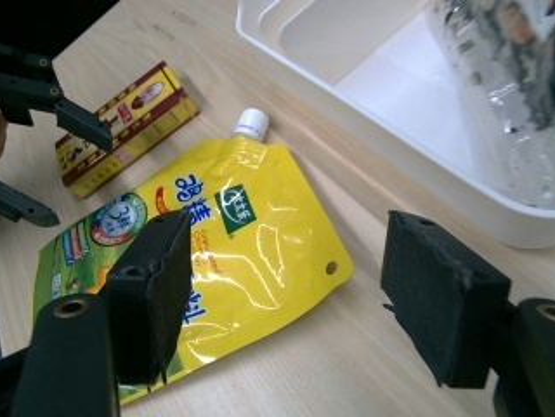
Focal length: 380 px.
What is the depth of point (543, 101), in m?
0.14
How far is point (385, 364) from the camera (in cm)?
16.9
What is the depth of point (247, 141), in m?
0.24
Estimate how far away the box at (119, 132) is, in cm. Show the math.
True size ≈ 11.7 cm
Endpoints: (62, 176), (181, 86)
Size in the image = √((181 - 62)² + (176 - 86)²) = 149 px
Distance = focal length × true size / size in the image = 380 × 11.7 / 149 = 29.8 cm
